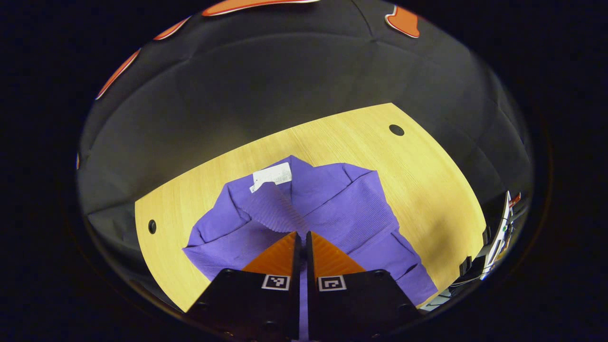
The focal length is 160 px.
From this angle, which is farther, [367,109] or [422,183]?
[367,109]

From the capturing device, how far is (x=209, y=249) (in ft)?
0.85

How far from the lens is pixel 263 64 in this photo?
0.651 feet

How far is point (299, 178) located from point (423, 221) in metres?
0.35

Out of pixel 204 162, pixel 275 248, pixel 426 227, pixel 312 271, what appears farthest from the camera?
pixel 204 162

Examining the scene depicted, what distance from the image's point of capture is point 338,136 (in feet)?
1.36

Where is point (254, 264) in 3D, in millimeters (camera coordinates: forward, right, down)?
(82, -33, 68)

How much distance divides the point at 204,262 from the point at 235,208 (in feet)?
0.60

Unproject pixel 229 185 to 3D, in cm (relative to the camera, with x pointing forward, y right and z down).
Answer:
(33.9, -17.8, 2.8)

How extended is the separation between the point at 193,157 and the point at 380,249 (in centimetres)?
53.1

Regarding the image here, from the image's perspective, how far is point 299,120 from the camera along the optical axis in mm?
416

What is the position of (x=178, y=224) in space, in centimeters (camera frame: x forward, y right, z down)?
(29.7, -34.7, 15.8)

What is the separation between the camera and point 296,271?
0.257 ft

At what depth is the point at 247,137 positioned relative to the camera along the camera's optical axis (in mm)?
383

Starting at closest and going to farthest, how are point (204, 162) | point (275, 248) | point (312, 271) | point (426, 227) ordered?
point (312, 271) → point (275, 248) → point (426, 227) → point (204, 162)

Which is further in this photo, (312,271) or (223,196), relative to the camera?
(223,196)

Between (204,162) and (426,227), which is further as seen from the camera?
(204,162)

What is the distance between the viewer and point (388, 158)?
37.9 centimetres

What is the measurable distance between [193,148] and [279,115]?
24.7 centimetres

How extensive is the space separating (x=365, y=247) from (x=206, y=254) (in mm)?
355

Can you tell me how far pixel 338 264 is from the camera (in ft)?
0.27

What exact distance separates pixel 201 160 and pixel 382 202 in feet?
1.59

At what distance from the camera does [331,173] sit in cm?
35.6
